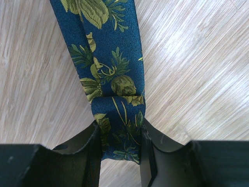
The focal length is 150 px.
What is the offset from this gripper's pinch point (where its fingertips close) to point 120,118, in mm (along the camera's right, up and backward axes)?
(0, 1, 38)

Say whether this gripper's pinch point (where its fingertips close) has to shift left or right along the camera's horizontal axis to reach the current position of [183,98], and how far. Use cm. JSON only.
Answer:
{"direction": "right", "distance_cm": 5.8}

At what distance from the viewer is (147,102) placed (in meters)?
0.14

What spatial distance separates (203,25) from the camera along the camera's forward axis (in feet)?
0.35

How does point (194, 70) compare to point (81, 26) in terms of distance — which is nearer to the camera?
point (81, 26)

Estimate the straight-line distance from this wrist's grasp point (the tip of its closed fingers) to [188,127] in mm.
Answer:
75

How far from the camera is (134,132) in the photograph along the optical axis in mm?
113

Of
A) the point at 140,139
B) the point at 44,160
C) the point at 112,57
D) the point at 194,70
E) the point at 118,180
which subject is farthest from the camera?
the point at 118,180

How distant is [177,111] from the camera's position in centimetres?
15.1

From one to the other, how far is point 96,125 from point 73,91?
4.9 cm

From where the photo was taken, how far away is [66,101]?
142 mm

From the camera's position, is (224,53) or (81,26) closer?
(81,26)

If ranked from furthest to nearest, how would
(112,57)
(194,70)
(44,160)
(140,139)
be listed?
1. (194,70)
2. (112,57)
3. (140,139)
4. (44,160)

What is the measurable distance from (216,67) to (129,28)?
0.08 metres

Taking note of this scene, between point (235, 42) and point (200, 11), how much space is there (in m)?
0.04

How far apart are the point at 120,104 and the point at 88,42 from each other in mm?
47

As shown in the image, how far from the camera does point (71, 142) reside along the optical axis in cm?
7.5

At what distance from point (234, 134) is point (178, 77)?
0.350 feet

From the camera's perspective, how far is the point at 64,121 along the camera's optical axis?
0.16m

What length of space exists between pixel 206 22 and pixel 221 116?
0.321ft

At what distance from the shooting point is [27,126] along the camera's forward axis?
0.520 ft

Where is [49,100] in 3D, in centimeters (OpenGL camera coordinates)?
(-7.0, -0.6, -14.1)

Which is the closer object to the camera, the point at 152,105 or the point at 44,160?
the point at 44,160

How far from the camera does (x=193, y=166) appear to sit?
0.106ft

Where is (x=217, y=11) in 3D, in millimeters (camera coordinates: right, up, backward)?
(63, 56, -103)

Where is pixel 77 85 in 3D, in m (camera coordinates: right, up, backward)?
(-0.041, 0.008, -0.133)

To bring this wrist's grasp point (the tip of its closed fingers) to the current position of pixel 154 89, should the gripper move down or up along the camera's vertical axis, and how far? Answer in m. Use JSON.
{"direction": "up", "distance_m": 0.022}
